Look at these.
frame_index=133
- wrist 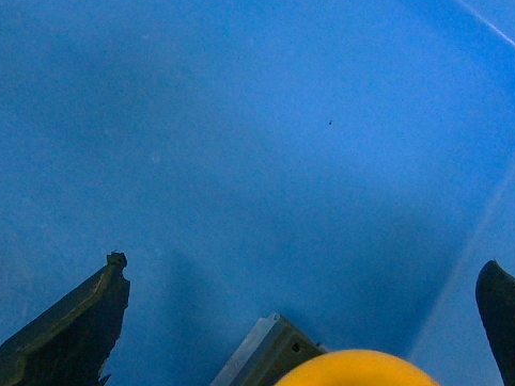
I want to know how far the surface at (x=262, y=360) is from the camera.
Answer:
11.8 cm
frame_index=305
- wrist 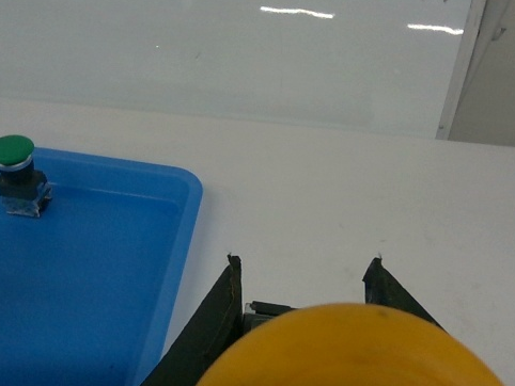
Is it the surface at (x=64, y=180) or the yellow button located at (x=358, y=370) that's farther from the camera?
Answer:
the surface at (x=64, y=180)
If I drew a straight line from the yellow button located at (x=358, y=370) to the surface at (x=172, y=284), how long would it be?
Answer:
30.1 cm
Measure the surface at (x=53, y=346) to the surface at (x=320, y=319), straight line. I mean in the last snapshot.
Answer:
32.1 cm
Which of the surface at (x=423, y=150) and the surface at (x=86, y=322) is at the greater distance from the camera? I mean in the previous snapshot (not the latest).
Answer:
the surface at (x=423, y=150)
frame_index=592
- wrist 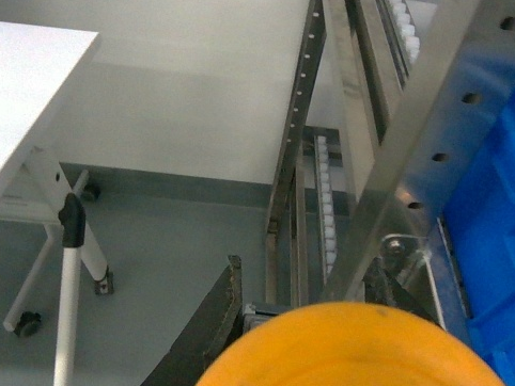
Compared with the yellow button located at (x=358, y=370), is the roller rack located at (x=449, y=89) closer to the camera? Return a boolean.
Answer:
false
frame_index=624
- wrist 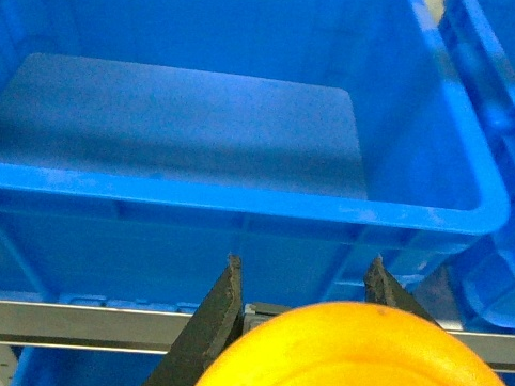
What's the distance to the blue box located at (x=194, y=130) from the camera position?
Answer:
46.2 cm
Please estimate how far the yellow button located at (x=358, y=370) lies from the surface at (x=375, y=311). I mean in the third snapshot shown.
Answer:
1.5 cm
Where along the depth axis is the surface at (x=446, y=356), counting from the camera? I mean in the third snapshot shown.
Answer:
7.1 cm
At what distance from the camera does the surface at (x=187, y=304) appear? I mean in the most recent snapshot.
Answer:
32.9 cm
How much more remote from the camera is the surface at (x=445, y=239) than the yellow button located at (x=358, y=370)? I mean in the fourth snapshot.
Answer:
17.0 cm
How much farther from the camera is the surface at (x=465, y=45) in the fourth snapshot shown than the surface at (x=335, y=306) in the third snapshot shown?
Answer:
28.2 cm
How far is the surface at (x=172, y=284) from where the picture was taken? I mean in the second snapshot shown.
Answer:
34.9 cm
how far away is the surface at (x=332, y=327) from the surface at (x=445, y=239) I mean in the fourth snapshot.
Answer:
19.2 cm
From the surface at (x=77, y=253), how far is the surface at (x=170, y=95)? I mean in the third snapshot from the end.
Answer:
28.2 cm
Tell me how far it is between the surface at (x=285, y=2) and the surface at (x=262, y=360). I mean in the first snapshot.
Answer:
12.9 cm
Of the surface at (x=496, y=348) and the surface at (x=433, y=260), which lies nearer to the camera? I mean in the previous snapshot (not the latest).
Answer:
the surface at (x=496, y=348)
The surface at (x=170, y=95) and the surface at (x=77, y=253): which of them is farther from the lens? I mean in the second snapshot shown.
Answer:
the surface at (x=170, y=95)
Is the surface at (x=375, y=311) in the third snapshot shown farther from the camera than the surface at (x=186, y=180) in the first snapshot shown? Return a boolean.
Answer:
false
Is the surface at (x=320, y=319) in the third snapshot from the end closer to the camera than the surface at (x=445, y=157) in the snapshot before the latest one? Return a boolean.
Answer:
true
